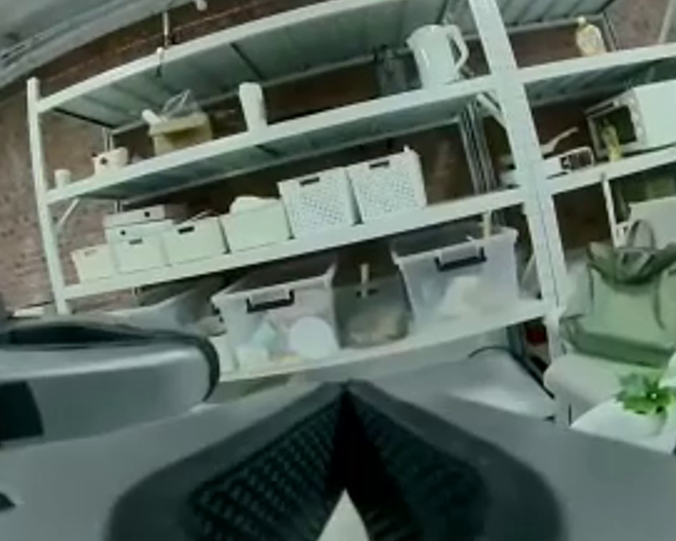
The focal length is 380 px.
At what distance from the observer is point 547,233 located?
1.235 metres

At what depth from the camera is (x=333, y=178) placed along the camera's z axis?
50.83 inches

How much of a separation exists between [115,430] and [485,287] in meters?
1.277

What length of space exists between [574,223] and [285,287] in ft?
5.174

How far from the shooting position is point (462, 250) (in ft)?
3.931

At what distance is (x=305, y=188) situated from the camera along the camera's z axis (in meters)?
1.311

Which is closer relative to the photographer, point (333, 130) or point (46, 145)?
point (333, 130)

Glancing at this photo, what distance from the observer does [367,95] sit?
68.36 inches

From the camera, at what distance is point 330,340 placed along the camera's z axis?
1.316m

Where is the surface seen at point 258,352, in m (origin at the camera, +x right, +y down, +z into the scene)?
(-0.282, 0.297, 1.343)

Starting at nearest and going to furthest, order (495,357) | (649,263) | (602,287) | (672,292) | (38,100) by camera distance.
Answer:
(672,292)
(649,263)
(602,287)
(38,100)
(495,357)

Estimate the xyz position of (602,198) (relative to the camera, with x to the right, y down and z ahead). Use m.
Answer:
(1.441, -0.341, 1.765)

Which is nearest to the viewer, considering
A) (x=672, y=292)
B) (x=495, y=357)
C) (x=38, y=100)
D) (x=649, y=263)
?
(x=672, y=292)

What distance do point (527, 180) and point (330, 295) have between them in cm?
79.6

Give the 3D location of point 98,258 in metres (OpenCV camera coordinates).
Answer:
(-1.000, -0.021, 1.437)

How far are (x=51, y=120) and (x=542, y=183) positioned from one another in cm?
271.4

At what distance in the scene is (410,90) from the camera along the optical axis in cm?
126.1

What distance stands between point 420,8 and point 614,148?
99.9 cm

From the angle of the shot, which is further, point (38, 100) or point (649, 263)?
point (38, 100)

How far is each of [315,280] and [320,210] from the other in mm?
258

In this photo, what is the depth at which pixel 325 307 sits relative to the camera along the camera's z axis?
4.243ft

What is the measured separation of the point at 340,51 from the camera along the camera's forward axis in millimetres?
1561

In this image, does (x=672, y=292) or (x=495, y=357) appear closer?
(x=672, y=292)
